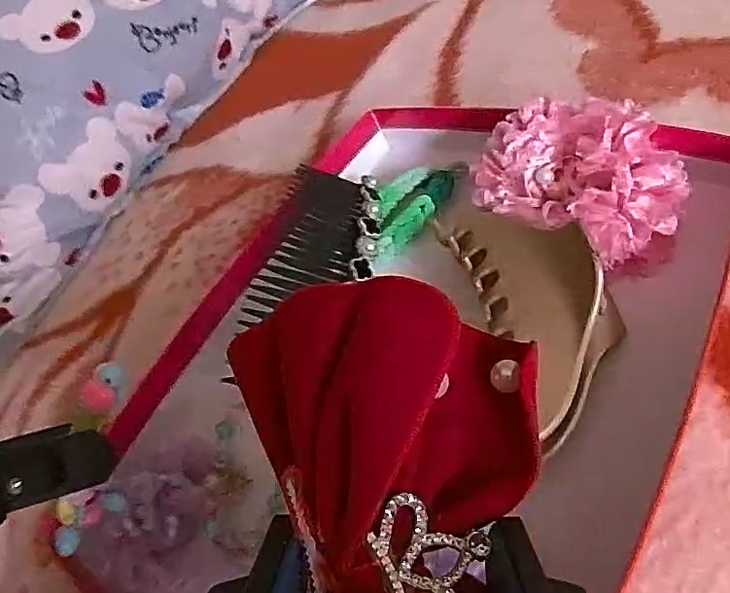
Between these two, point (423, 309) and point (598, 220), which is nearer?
point (423, 309)

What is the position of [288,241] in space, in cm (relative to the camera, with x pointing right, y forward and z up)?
(-3.6, 27.7, 2.6)

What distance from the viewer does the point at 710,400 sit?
18.3cm

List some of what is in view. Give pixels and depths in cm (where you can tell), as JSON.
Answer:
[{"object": "bear-print pillow", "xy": [70, 100], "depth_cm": 38.8}, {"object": "red velvet bow", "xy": [410, 411], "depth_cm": 11.2}, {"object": "rhinestone crown", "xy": [420, 576]}]

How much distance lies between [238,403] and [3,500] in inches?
4.82

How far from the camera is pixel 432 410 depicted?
0.12 metres

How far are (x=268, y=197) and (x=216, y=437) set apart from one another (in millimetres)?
173

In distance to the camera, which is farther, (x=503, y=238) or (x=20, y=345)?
(x=20, y=345)

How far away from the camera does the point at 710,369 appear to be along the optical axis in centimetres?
19.0

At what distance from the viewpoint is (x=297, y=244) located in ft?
0.91

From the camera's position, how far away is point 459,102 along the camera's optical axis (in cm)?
35.9

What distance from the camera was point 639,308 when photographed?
0.21m

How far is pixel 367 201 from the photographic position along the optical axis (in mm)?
290

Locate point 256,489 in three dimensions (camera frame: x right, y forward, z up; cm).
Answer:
(-4.3, 22.4, -7.5)

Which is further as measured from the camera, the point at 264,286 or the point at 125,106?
the point at 125,106

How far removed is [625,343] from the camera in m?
0.21

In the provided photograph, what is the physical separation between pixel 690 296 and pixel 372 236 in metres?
0.14

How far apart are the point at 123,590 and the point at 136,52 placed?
1.240 feet
